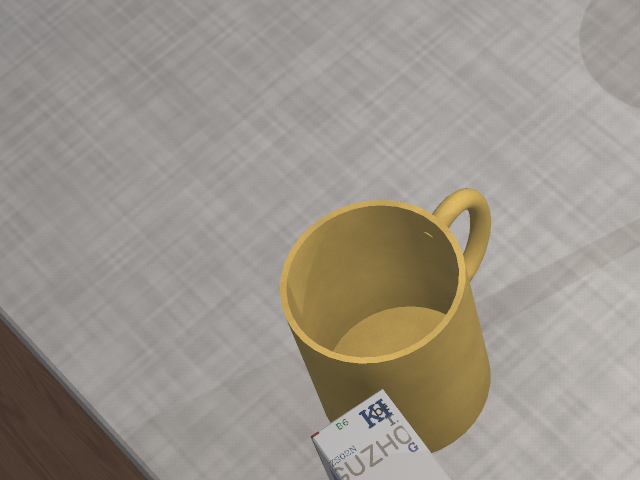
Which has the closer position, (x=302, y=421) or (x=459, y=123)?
(x=302, y=421)

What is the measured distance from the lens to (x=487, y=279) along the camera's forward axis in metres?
0.97

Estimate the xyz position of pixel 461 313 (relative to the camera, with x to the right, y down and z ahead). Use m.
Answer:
(0.062, 0.032, 0.861)

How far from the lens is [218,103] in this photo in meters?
1.06

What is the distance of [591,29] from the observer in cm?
103.8

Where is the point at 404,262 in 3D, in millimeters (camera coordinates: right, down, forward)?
(40, 11, 929)

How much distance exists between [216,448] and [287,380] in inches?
1.91

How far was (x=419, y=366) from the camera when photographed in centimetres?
85.8

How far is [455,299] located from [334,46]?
252 mm

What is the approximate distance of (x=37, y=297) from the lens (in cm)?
101.5

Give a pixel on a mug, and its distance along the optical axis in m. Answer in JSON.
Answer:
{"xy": [388, 306], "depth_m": 0.966}

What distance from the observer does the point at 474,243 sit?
93.9 cm

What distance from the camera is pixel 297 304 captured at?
89.7cm

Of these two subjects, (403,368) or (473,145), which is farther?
(473,145)

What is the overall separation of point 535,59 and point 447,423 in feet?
0.74

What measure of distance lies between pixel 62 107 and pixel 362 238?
0.796 ft

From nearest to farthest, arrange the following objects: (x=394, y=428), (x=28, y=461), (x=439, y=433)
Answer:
(x=394, y=428), (x=439, y=433), (x=28, y=461)

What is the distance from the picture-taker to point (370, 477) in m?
0.82
